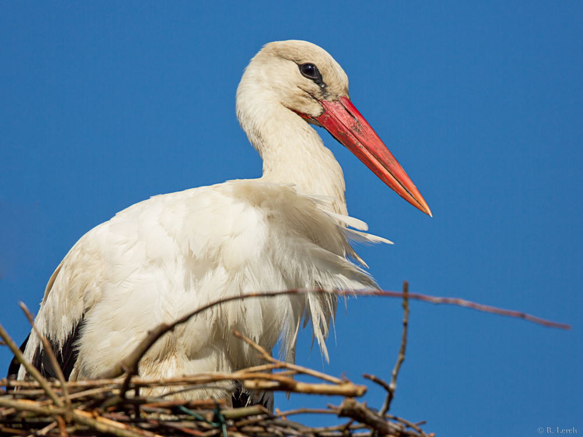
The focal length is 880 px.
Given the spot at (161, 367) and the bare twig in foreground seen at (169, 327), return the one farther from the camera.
The spot at (161, 367)

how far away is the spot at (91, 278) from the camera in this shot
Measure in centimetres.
124.7 cm

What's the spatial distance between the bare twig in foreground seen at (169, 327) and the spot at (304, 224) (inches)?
16.3 in

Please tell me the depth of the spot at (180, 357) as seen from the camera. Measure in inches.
46.7 in

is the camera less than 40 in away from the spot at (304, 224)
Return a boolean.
False

